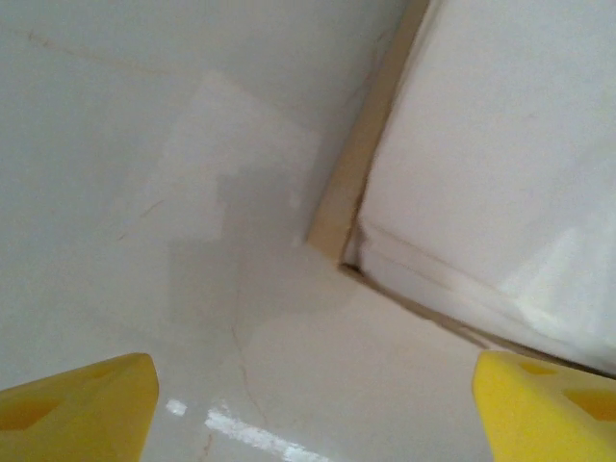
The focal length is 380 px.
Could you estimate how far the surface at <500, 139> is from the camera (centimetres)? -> Roughly 14.3 cm from the viewpoint.
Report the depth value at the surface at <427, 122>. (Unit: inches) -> The surface at <427, 122> sits about 5.5 in away.
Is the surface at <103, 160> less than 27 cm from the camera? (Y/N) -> Y
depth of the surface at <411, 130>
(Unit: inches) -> About 5.6 in from the camera.
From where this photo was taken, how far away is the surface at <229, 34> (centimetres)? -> Roughly 15.2 cm.
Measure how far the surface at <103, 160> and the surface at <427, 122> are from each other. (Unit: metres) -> Around 0.127 m, point to point.
